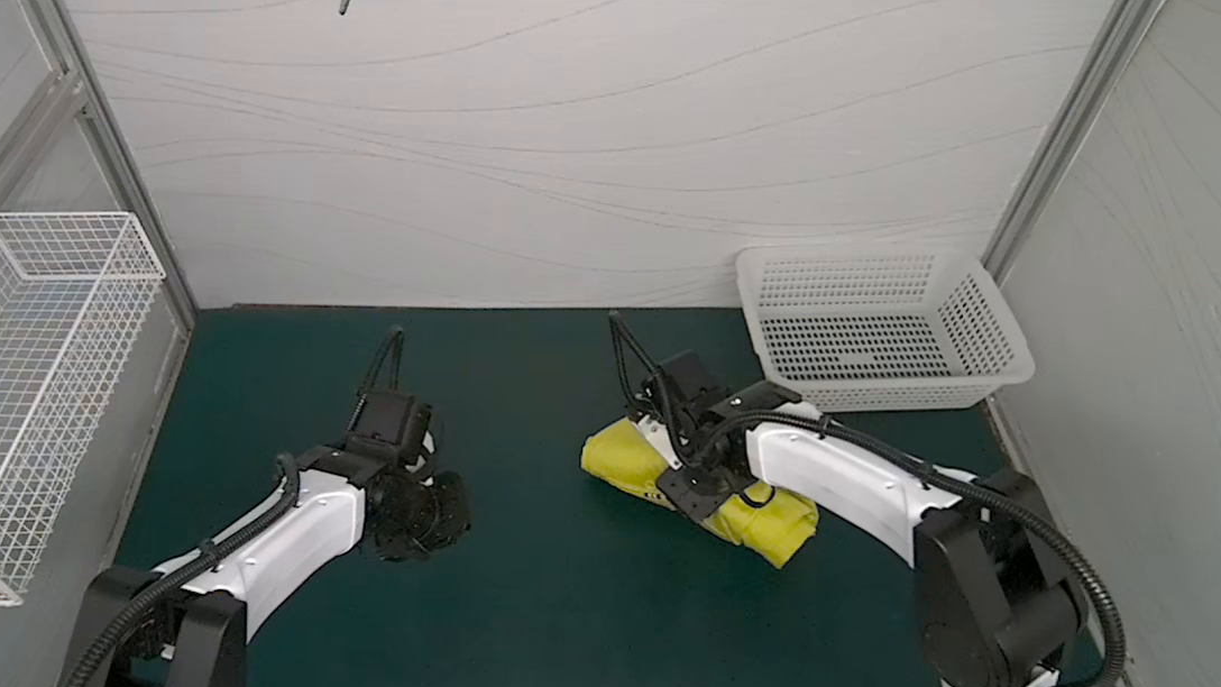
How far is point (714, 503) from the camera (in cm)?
86.2
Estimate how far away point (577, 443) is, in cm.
103.6
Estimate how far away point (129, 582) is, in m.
0.482
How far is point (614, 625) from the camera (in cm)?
91.9
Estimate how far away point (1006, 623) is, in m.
0.512
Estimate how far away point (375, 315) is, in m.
1.274
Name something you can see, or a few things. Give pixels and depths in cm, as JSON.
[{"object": "white plastic perforated basket", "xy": [900, 327], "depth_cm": 122.1}]
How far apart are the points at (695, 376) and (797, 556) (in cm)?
23.5
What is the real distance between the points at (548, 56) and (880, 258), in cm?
57.4
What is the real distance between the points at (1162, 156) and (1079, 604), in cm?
62.0
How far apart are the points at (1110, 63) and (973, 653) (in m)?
0.779
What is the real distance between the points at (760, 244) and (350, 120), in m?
0.590
